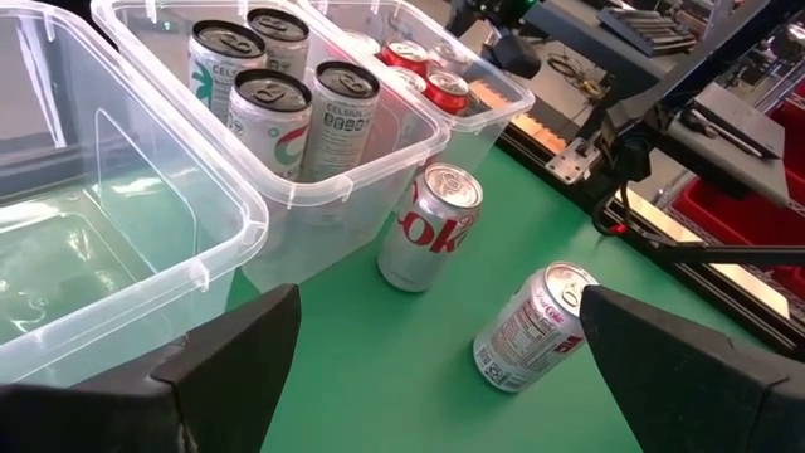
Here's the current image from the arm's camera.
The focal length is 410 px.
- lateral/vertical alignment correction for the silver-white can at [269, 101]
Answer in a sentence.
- The move is 106 millimetres left and 43 millimetres up.
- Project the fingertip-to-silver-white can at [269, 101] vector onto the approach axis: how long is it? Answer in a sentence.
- That'd be 199 millimetres.
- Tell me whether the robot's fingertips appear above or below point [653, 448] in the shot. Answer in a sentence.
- The robot's fingertips appear above point [653, 448] in the shot.
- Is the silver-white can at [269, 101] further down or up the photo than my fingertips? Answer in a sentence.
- The silver-white can at [269, 101] is further up in the photo.
